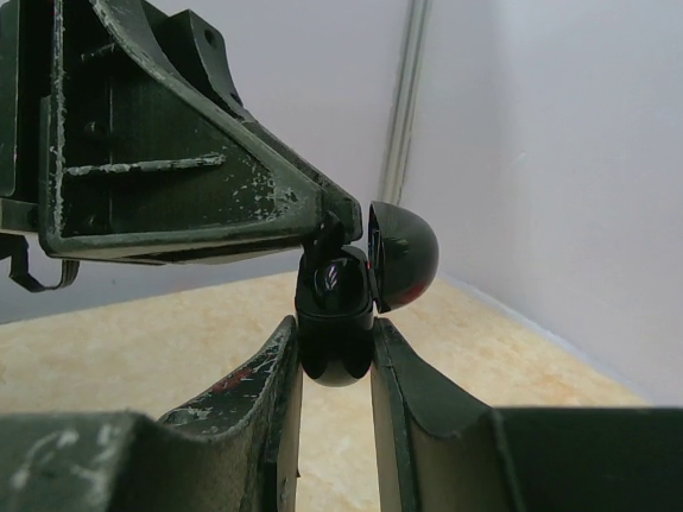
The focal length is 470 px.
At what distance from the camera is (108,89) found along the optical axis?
14.9 cm

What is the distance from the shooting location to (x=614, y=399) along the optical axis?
0.581m

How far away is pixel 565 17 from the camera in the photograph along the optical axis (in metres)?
0.616

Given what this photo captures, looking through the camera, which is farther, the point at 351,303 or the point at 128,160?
the point at 128,160

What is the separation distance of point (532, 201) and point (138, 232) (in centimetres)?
67.4

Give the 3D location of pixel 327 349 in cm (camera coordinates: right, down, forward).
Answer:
(-0.4, 2.4, 11.8)

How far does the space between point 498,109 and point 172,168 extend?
27.44 inches

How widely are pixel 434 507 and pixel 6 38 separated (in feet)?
0.582

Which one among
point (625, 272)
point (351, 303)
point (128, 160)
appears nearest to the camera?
point (351, 303)

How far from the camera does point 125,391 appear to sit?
1.636 feet

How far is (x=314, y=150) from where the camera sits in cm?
82.4

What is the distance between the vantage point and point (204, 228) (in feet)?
0.437

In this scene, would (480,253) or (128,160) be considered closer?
(128,160)

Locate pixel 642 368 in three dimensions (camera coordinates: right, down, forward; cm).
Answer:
(40.2, 15.1, 60.2)

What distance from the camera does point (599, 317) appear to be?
0.644 meters

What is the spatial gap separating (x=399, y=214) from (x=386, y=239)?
0.044 feet

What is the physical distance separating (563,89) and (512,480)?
71.4 cm

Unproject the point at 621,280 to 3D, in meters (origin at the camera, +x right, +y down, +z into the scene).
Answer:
(0.378, 0.034, 0.611)

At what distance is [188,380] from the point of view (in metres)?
0.525

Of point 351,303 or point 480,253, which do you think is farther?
point 480,253

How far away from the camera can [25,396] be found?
476 mm

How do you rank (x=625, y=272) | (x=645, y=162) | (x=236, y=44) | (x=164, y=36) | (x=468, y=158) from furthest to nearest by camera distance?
(x=468, y=158), (x=236, y=44), (x=625, y=272), (x=645, y=162), (x=164, y=36)

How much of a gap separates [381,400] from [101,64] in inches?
5.17
